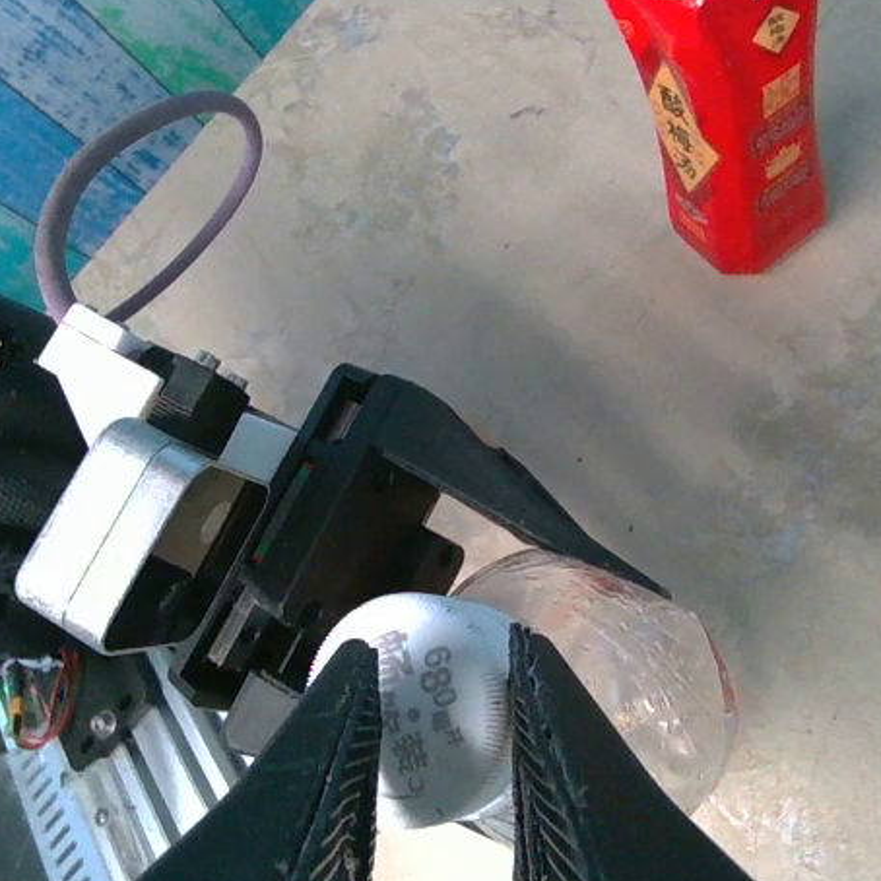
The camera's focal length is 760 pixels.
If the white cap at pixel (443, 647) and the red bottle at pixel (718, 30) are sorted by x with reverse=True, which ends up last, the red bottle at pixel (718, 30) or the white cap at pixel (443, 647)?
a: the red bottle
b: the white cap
b

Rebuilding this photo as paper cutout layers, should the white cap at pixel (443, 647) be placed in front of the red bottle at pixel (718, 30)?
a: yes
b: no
a

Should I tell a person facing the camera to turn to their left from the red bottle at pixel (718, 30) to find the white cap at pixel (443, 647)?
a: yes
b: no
b

